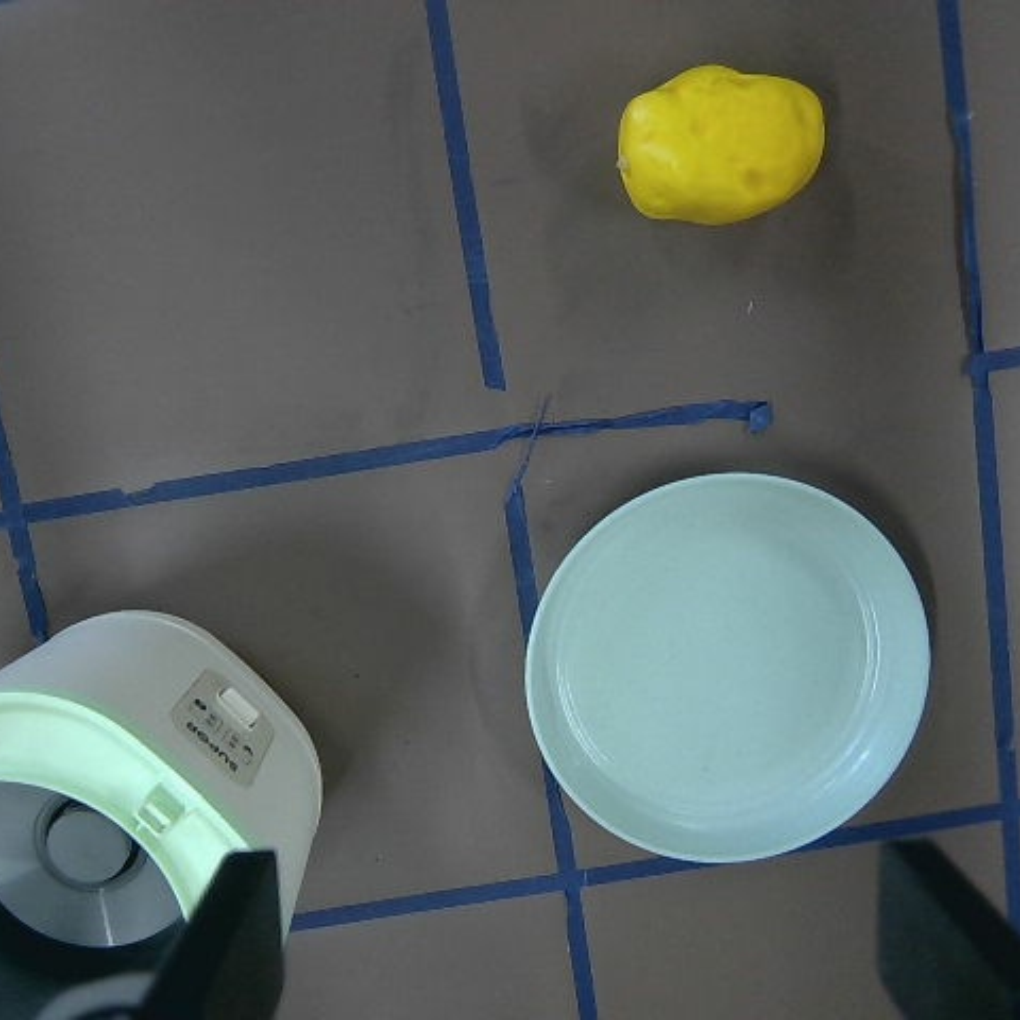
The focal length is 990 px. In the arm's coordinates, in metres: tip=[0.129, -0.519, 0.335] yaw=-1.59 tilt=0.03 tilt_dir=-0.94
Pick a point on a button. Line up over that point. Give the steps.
Button: pixel (232, 700)
Spot straight below the gripper: (509, 561)
Error right in the picture ≈ -0.126 m
Error up in the picture ≈ -0.049 m
Picture right, in the arm's axes = (cos(yaw), sin(yaw)) = (cos(-1.59), sin(-1.59)) = (-0.019, -1.000)
Picture up, in the arm's axes = (-sin(yaw), cos(yaw)) = (1.000, -0.019)
Move = error right * picture right + error up * picture up = -0.126 * (-0.019, -1.000) + (-0.049) * (1.000, -0.019) = (-0.047, 0.127) m
Target = tip + move = (0.129, -0.519) + (-0.047, 0.127) = (0.082, -0.392) m
Distance to move = sqrt((-0.047)^2 + 0.127^2) = 0.135 m
Already lined up (within 0.02 m)? 0.135 >= 0.02, so no
